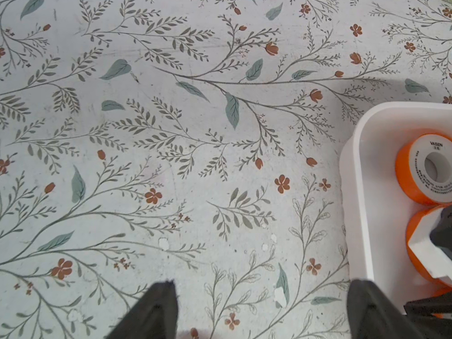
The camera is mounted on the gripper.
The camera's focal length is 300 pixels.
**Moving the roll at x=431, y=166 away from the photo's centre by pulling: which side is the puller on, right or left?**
right

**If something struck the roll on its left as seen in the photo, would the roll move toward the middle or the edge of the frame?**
the edge

